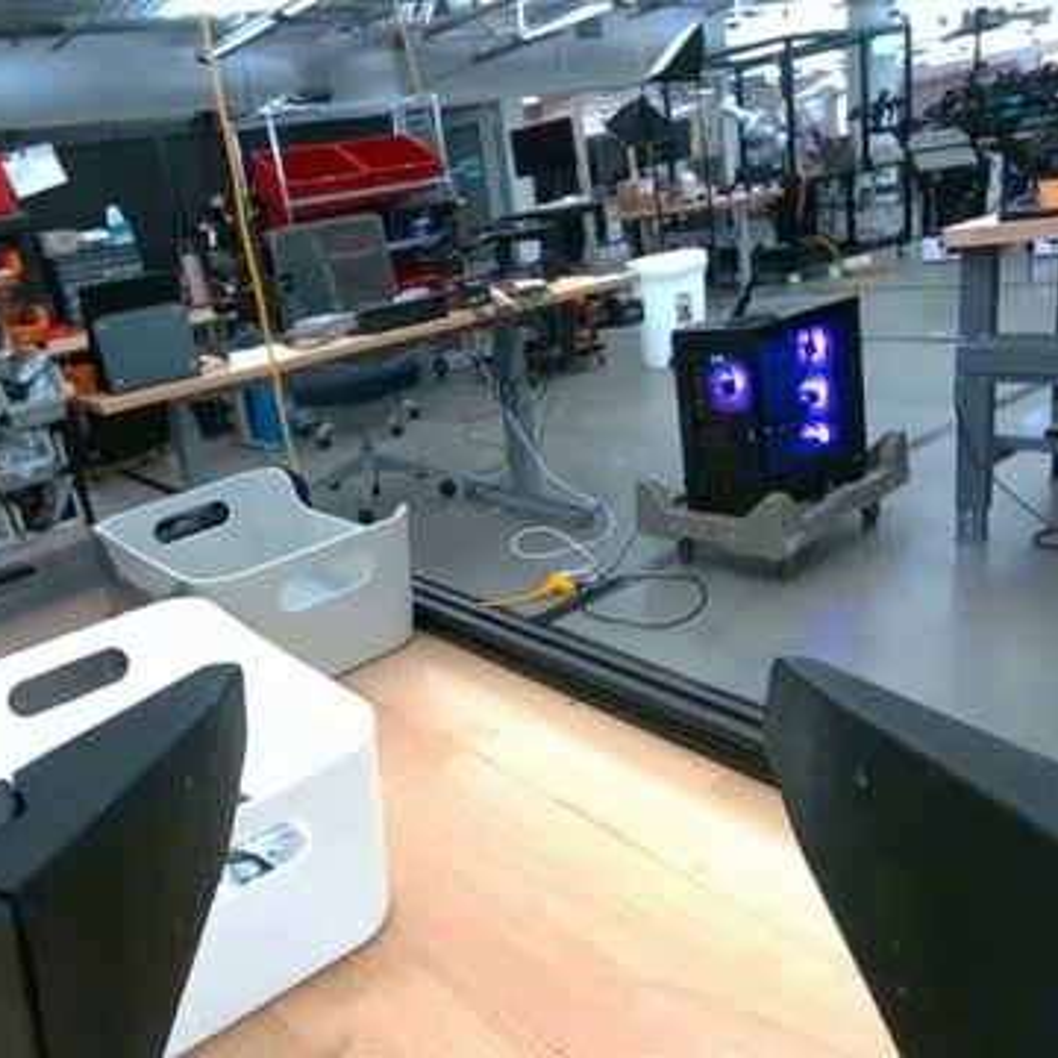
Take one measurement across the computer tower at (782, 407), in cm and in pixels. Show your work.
True span ≈ 53.4 cm
Edge pixels: (681, 417), (863, 400)
Span in the image = √((863 − 681)² + (417 − 400)²) = 183 px
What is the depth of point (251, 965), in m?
0.314
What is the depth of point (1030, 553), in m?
2.288
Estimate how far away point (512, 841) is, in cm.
38.9
